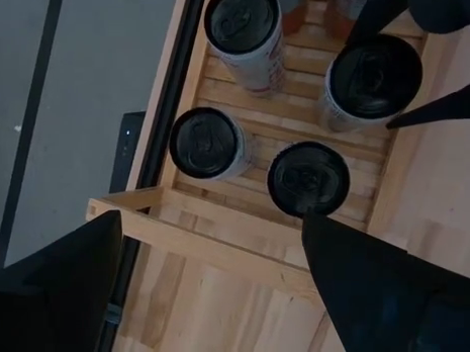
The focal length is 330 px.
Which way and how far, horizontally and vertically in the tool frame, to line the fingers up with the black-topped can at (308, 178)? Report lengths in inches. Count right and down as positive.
[3, 1]
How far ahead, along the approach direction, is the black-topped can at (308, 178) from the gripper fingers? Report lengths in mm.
114
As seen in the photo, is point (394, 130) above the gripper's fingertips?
yes
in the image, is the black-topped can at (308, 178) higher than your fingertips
yes
